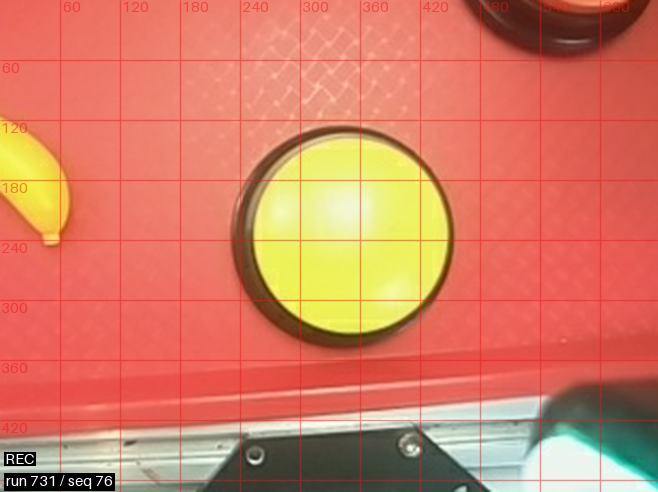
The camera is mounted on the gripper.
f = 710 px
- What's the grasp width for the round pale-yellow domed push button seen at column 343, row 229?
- 83 mm
